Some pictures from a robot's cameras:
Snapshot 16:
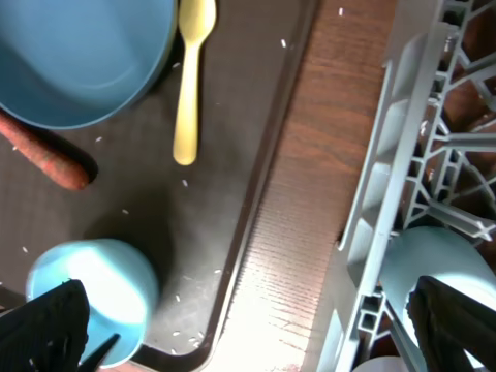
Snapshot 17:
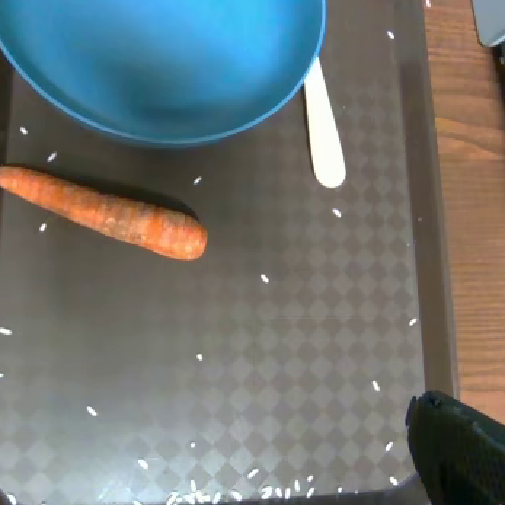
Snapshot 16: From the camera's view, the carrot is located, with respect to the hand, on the left.
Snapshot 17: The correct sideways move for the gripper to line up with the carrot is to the left.
